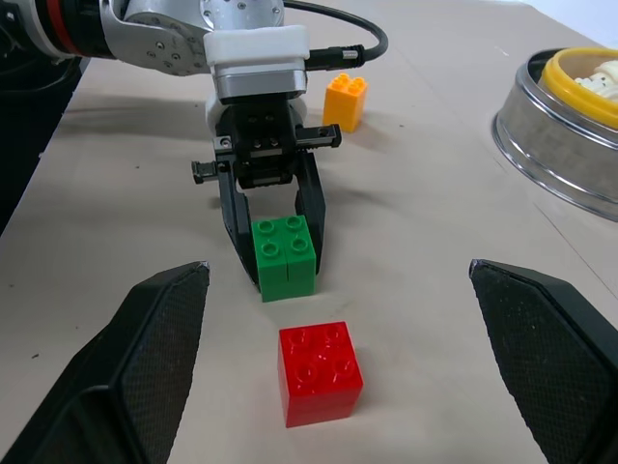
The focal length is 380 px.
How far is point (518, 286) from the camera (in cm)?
8.0
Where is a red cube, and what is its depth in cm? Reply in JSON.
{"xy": [321, 379], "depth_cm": 15.6}
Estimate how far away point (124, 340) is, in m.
0.06
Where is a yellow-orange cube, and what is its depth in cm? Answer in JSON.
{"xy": [346, 92], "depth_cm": 32.8}
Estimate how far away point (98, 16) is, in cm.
24.0
